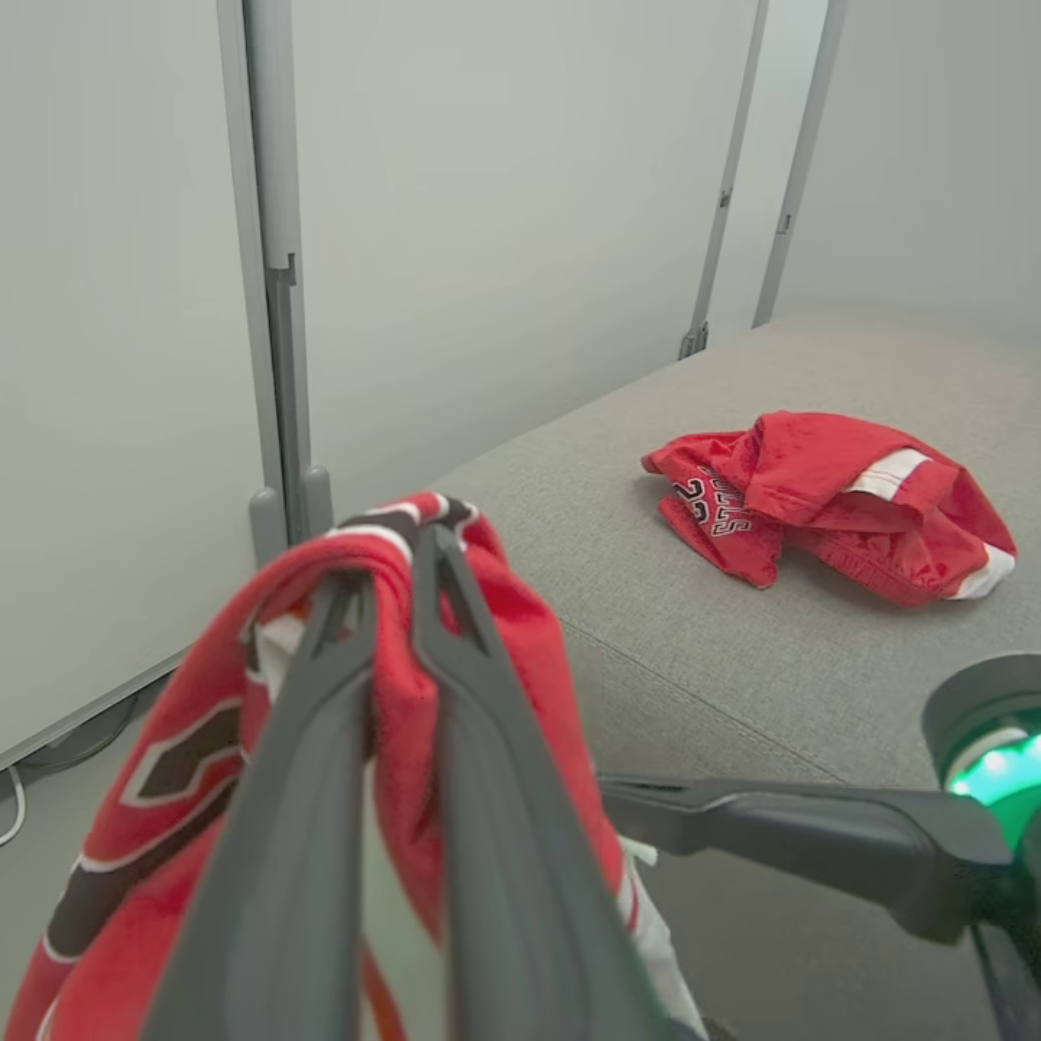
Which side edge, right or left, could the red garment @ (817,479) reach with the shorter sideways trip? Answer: Right
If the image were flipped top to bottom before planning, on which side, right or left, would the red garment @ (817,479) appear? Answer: Right
